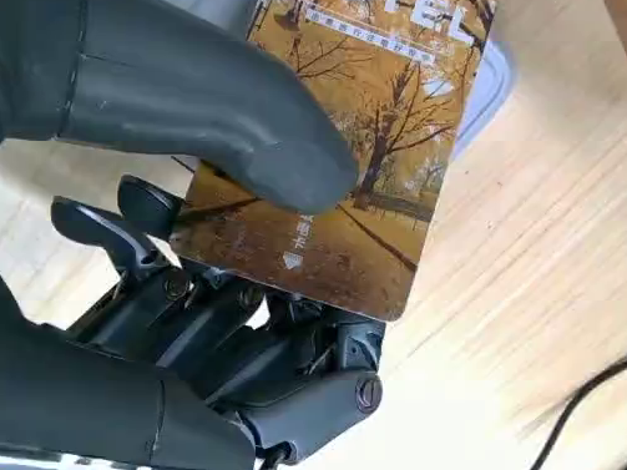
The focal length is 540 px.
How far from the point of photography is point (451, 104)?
0.130 m

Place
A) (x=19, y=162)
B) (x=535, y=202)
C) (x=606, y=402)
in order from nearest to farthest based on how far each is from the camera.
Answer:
(x=19, y=162), (x=535, y=202), (x=606, y=402)

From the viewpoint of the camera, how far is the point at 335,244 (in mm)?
124

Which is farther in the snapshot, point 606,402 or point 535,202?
point 606,402

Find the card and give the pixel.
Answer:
(355,150)

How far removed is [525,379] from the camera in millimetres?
277

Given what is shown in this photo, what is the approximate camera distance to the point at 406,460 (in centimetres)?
28.5

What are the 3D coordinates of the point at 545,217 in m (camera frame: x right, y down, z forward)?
(0.098, -0.007, 0.224)

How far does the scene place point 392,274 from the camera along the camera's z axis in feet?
0.408

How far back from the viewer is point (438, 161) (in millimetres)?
128

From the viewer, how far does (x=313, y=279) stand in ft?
0.401

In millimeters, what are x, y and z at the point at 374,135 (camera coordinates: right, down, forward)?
(14, -23, 127)

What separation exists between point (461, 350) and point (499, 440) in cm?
8.6

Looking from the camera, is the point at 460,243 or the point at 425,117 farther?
the point at 460,243

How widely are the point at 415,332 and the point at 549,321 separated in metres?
0.072

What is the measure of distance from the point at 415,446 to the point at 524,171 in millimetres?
157

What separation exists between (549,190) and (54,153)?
7.18 inches

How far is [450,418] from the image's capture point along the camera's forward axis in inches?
10.87
